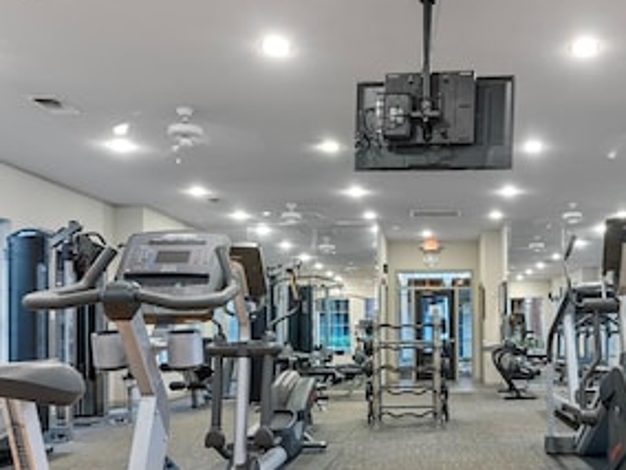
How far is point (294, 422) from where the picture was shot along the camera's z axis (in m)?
5.22

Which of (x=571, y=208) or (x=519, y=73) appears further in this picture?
(x=571, y=208)

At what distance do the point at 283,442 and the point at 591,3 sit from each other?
379 centimetres

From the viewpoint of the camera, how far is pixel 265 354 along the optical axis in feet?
13.9

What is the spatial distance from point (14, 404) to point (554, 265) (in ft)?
62.0

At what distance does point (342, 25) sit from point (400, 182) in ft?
13.0

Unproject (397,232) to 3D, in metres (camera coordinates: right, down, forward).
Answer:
(1.67, -0.03, 12.19)

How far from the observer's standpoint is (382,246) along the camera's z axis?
1182cm

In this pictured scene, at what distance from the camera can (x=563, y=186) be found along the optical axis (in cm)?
811

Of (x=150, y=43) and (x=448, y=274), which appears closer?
(x=150, y=43)

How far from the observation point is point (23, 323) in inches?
305

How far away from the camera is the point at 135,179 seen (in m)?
8.70

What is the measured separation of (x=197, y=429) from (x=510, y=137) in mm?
4950

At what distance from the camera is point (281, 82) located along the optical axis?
208 inches

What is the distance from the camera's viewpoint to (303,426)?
216 inches

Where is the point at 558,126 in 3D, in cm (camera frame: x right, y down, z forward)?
(235, -104, 587)

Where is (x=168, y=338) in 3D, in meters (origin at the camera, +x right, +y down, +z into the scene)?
(-0.43, 0.33, 2.11)

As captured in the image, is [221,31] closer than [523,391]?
Yes

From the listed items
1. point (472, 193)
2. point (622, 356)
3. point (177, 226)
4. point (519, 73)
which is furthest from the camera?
point (177, 226)

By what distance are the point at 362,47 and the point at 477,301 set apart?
27.2ft

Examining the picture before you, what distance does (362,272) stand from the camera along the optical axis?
61.6 feet

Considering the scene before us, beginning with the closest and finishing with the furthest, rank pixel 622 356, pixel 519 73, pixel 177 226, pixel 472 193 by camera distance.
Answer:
pixel 622 356
pixel 519 73
pixel 472 193
pixel 177 226

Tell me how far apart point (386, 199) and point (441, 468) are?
520cm
